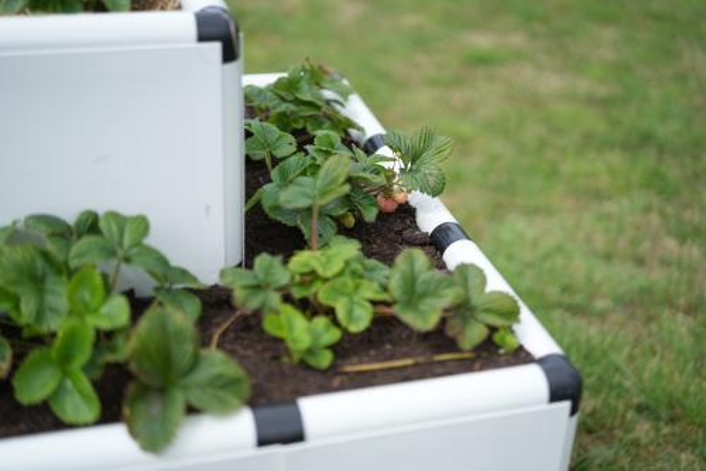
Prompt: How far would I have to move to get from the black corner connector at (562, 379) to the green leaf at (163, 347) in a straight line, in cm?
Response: 35.0 cm

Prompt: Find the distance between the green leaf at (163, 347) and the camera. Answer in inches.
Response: 45.6 in

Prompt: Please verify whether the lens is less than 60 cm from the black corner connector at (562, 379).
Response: nope

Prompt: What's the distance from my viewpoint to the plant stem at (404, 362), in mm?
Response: 1260 mm

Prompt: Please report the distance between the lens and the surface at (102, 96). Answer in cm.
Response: 124.5 cm

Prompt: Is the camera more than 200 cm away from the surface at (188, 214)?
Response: nope

